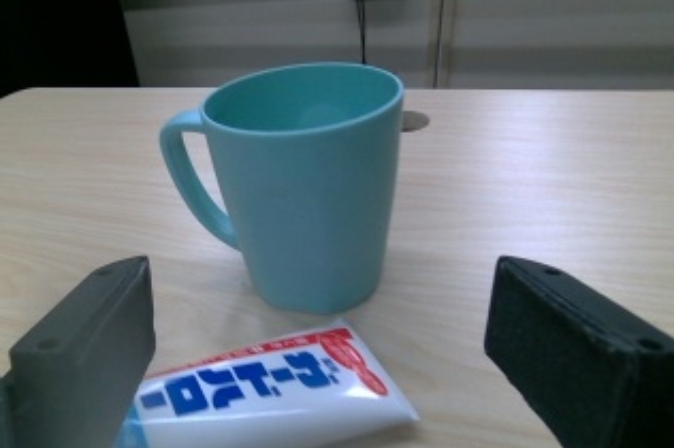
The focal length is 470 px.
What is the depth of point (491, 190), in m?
0.304
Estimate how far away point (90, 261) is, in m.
0.297
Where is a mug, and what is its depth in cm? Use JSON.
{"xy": [314, 218], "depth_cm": 19.0}
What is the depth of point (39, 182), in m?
0.401
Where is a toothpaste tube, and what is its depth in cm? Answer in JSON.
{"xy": [297, 393], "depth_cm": 17.1}
